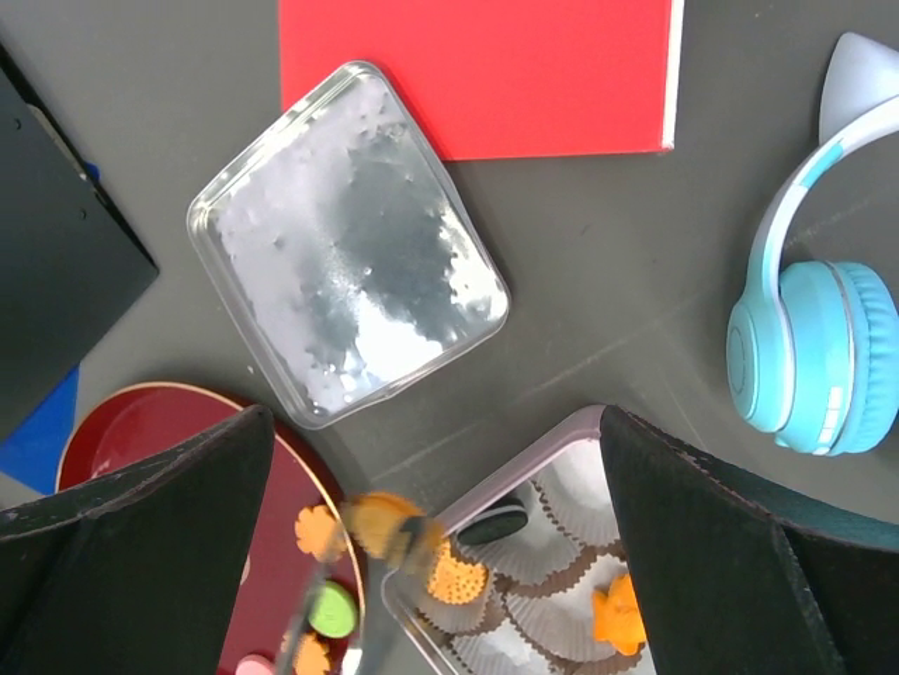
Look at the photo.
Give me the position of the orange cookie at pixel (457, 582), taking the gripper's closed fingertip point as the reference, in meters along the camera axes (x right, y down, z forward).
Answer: (0.009, 0.141, 0.218)
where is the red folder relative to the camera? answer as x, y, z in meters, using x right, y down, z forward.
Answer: (0.028, -0.143, 0.297)
